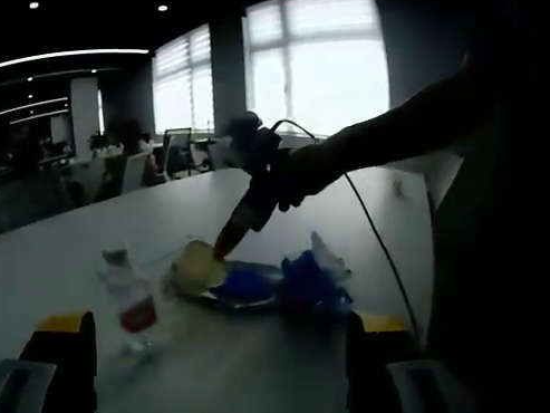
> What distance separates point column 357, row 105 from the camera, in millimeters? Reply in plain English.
The depth of point column 357, row 105 is 2063 mm.
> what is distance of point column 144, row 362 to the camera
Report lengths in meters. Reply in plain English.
Point column 144, row 362 lies at roughly 0.242 m from the camera.
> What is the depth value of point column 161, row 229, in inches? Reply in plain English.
In camera coordinates, point column 161, row 229 has a depth of 24.0 in.
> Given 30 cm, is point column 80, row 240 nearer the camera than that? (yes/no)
No
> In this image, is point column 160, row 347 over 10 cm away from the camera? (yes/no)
Yes
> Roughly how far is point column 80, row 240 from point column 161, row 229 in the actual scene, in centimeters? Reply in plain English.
A string stretched from point column 80, row 240 to point column 161, row 229 would measure 26.7 cm.
